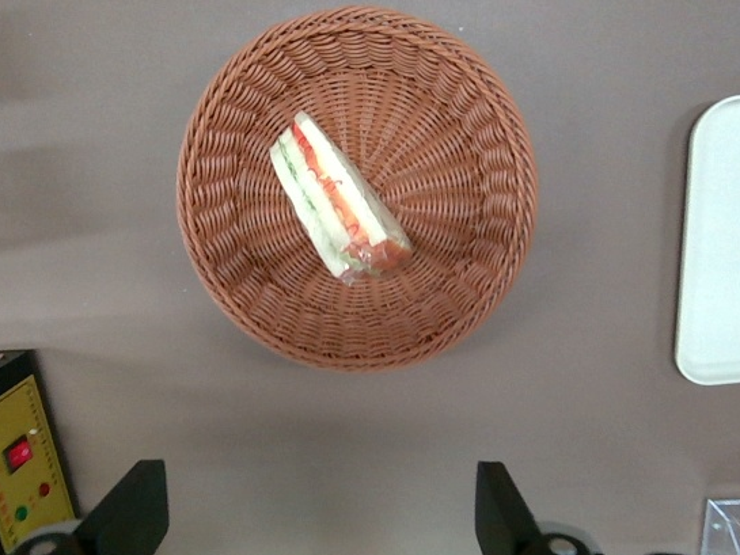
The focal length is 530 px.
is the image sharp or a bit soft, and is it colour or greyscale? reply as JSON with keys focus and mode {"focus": "a bit soft", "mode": "colour"}
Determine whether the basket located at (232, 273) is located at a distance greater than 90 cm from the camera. no
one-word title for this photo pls Lunch
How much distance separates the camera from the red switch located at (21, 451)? about 50.0 cm
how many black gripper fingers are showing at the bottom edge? two gripper fingers
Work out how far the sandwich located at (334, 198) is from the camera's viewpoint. about 38.1 cm
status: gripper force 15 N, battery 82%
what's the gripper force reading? 15 N
